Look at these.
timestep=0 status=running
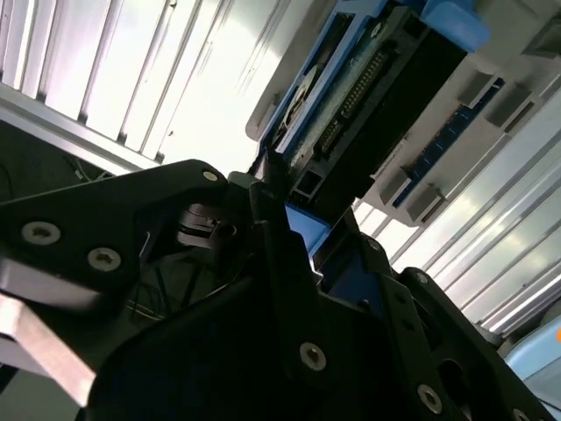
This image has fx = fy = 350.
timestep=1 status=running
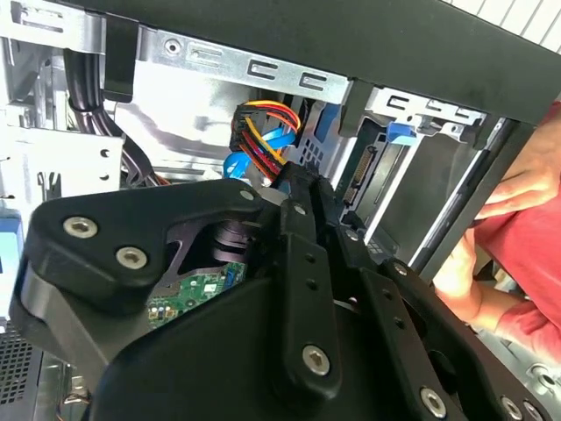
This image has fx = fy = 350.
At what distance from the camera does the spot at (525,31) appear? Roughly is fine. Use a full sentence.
From where the picture was taken, the spot at (525,31) is about 0.38 m away.
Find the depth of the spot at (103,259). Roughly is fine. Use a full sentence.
The distance from the camera to the spot at (103,259) is 0.07 m.
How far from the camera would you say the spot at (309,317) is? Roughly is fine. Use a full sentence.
In camera coordinates, the spot at (309,317) has a depth of 0.07 m.
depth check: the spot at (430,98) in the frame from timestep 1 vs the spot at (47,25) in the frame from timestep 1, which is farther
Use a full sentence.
Between the spot at (430,98) in the frame from timestep 1 and the spot at (47,25) in the frame from timestep 1, the object deeper in the scene is the spot at (430,98) in the frame from timestep 1.
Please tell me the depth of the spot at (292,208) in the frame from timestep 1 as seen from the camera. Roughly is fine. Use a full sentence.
From the lens, the spot at (292,208) in the frame from timestep 1 is about 0.12 m away.
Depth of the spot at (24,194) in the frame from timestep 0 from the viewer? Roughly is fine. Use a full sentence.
The spot at (24,194) in the frame from timestep 0 has a depth from the camera of 1.32 m.
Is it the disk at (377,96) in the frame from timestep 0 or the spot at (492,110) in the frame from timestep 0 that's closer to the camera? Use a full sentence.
Of the two, the disk at (377,96) in the frame from timestep 0 and the spot at (492,110) in the frame from timestep 0, the one nearest the camera is the disk at (377,96) in the frame from timestep 0.
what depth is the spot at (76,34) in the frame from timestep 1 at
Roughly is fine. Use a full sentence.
Looking through the camera, the spot at (76,34) in the frame from timestep 1 is about 0.10 m away.
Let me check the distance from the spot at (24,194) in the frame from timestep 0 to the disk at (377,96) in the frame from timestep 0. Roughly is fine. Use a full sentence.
The Euclidean distance from the spot at (24,194) in the frame from timestep 0 to the disk at (377,96) in the frame from timestep 0 measures 1.57 m.
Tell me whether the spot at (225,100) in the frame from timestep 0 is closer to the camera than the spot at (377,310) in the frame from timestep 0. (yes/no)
no
